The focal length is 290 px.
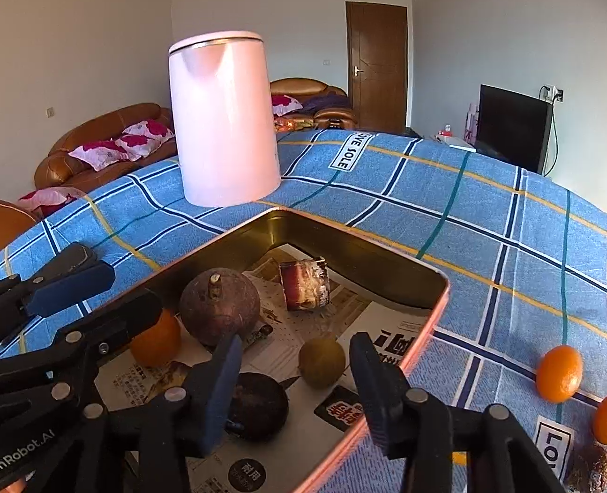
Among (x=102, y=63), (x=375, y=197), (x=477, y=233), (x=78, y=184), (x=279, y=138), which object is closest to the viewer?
(x=477, y=233)

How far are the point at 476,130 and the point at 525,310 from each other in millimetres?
2102

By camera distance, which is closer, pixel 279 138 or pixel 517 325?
pixel 517 325

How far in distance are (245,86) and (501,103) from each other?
5.866 feet

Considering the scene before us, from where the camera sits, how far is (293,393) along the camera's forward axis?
0.478 feet

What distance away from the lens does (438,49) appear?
7.944 feet

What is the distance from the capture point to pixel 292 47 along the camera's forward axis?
3342mm

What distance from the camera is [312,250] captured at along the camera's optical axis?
0.769 ft

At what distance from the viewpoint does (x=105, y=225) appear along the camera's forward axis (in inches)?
12.20

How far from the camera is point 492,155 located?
153.2 centimetres

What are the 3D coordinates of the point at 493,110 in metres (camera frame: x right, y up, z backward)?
(1.229, 0.895, -1.410)

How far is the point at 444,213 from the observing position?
0.296 m

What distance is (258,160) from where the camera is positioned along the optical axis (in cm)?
34.0

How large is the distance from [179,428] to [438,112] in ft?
11.585

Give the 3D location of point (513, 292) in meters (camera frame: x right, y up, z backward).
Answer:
(0.184, -0.036, -0.200)

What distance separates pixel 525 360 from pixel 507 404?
0.137 ft

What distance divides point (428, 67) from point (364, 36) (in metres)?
1.085

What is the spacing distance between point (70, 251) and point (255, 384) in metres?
0.299

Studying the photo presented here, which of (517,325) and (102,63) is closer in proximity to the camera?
(517,325)

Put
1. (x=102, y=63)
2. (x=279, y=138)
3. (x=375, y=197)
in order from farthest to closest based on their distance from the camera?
(x=102, y=63), (x=279, y=138), (x=375, y=197)

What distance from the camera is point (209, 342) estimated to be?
0.518 feet

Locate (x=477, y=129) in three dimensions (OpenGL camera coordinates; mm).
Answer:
(1256, 862, -1684)

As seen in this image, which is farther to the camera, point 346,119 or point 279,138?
point 346,119
